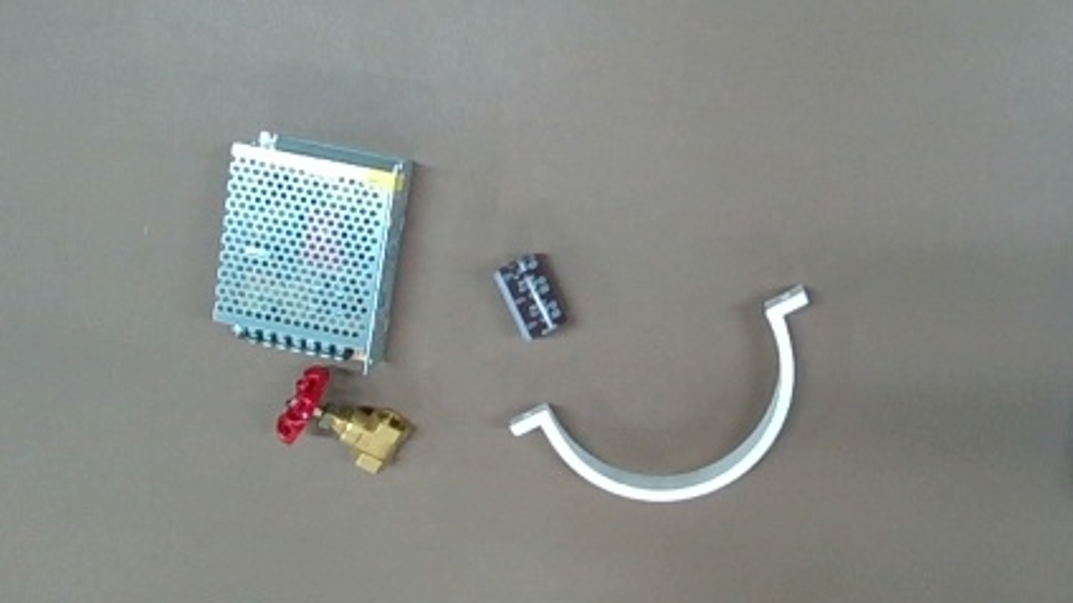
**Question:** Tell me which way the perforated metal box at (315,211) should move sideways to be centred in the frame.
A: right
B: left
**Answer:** A: right

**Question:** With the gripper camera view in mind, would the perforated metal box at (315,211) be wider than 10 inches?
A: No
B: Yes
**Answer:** A: No

